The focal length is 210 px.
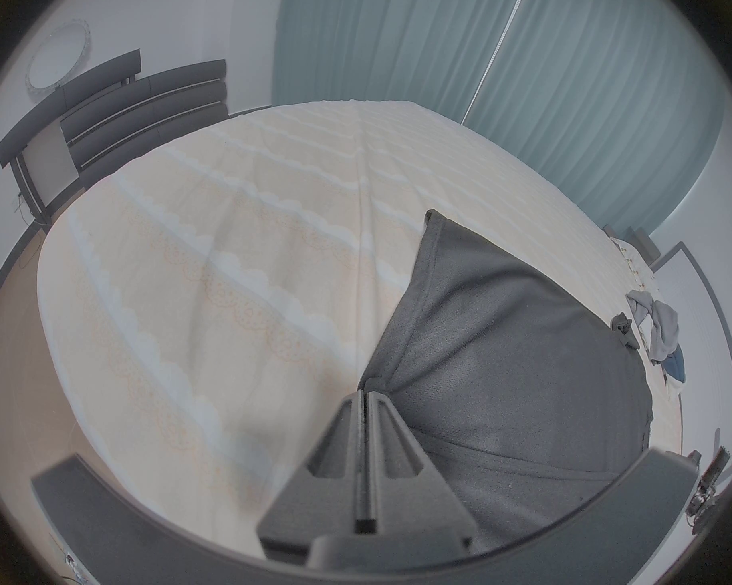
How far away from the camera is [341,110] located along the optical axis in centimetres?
41.5

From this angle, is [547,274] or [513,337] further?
[547,274]

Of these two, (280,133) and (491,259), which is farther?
(280,133)

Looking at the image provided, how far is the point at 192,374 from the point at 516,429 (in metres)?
0.202

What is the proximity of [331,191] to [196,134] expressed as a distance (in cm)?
27.2

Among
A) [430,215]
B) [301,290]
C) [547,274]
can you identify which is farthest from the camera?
[547,274]

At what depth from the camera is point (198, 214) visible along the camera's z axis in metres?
0.144

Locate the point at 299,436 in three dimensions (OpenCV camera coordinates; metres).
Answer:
(-0.033, 0.072, 0.089)

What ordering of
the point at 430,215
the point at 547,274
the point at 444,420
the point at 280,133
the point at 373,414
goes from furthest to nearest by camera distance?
1. the point at 280,133
2. the point at 547,274
3. the point at 430,215
4. the point at 444,420
5. the point at 373,414

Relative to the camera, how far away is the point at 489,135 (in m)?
0.996

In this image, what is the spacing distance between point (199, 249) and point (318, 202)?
0.368ft

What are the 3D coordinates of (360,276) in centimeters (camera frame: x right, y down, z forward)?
(-0.4, -1.1, 14.9)

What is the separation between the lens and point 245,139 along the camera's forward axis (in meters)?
0.232

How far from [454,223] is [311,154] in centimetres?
20.2

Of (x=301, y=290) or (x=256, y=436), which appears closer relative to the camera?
(x=256, y=436)

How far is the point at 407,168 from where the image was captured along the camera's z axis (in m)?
0.279

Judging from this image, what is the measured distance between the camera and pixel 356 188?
213 mm

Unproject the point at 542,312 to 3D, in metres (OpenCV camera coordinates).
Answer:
(0.180, 0.020, 0.173)

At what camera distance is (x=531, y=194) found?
0.449 m

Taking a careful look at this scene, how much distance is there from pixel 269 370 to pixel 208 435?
0.158 feet

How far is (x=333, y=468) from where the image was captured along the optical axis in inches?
1.93

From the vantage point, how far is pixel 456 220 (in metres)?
0.230

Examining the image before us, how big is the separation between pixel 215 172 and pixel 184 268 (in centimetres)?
13.8
